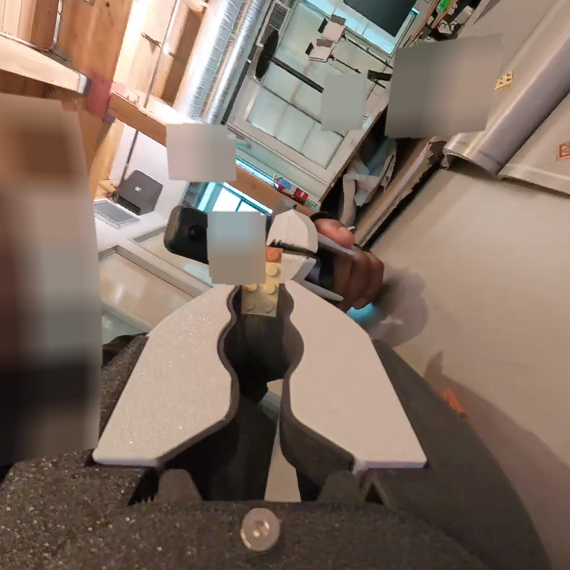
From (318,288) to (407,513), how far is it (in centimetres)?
16.9

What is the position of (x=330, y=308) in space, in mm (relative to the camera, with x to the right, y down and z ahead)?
(14, 9, 110)

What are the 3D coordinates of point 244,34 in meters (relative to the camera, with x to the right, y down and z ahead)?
(-0.619, -3.504, 4.805)

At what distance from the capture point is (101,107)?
293.9cm

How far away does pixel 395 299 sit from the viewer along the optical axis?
0.276m

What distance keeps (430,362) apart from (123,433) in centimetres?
17.1

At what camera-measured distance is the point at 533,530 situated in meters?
0.054

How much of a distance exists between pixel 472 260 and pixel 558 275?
0.063 meters

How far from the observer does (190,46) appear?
192.13 inches

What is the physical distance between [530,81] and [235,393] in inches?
9.81

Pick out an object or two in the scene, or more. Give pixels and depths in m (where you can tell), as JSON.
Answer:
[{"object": "loose orange plate", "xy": [454, 401]}, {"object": "small yellow studded plate", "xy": [260, 298], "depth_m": 0.139}]

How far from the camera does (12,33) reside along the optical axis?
242.6 cm

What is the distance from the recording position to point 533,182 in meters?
0.186

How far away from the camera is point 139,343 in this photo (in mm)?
87

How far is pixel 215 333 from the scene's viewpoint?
9.4cm
